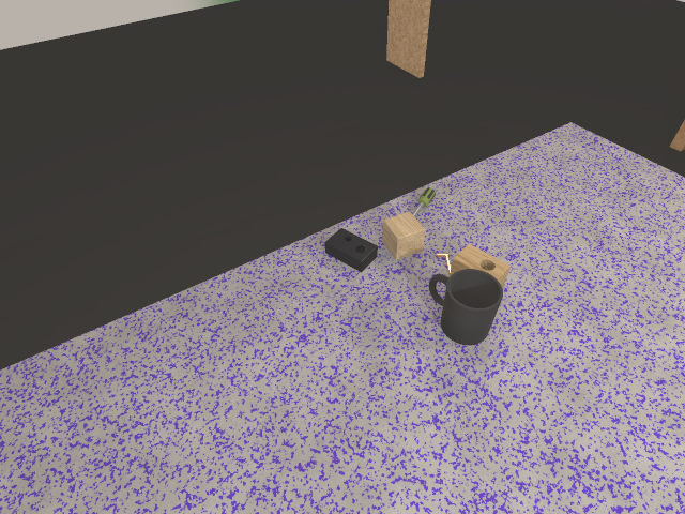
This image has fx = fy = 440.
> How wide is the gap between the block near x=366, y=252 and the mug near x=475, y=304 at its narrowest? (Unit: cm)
about 11.3 cm
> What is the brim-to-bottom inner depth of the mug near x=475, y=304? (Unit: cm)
about 7.1 cm
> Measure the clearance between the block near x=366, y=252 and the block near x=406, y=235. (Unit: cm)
about 2.3 cm
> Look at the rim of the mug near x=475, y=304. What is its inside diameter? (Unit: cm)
about 6.3 cm
